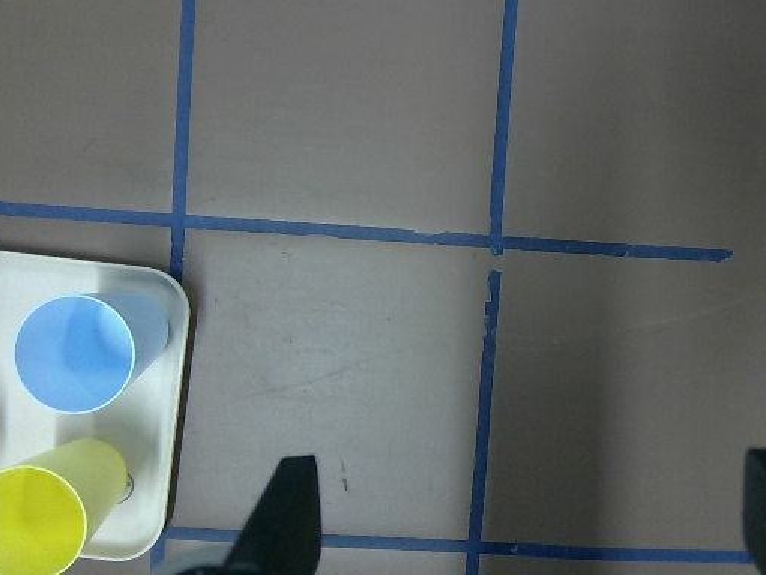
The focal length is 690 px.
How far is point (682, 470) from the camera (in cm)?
54.8
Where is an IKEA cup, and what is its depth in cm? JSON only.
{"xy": [84, 346], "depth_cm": 47.2}
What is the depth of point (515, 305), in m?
0.536
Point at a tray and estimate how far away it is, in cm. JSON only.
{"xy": [137, 424], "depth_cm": 52.2}
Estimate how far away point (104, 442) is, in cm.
52.1
